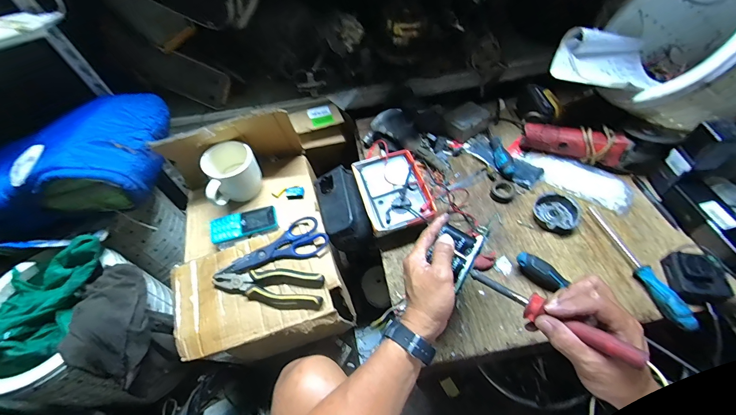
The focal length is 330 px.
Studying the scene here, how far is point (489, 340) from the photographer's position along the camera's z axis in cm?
55.5

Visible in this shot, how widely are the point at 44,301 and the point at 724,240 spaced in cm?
121.5

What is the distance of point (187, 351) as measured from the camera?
562 mm

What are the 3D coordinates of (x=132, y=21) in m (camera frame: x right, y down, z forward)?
(-0.495, -0.390, 0.694)

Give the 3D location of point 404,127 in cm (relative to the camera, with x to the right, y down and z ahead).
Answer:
(8.4, -18.6, 76.9)

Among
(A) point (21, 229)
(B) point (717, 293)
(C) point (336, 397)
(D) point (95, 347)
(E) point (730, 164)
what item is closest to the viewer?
(C) point (336, 397)

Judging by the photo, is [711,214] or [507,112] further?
[507,112]

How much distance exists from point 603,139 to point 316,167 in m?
0.663

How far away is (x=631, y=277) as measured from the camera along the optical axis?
587mm

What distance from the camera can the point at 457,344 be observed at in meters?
0.557

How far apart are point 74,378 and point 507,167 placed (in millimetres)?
939

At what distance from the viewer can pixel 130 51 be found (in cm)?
73.2

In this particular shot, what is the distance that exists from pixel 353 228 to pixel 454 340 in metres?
0.273

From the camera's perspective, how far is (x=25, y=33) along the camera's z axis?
0.545 m

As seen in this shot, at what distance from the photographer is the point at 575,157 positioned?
0.737m

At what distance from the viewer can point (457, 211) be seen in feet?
2.255

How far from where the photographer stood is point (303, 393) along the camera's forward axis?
0.426 meters

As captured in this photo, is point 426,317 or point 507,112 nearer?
point 426,317

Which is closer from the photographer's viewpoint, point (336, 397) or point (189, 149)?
point (336, 397)

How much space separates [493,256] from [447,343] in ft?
0.613

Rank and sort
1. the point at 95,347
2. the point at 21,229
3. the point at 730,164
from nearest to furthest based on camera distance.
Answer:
the point at 95,347, the point at 21,229, the point at 730,164

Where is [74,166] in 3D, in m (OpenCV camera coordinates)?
(-0.501, -0.070, 0.563)

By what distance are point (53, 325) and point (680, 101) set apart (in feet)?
4.044
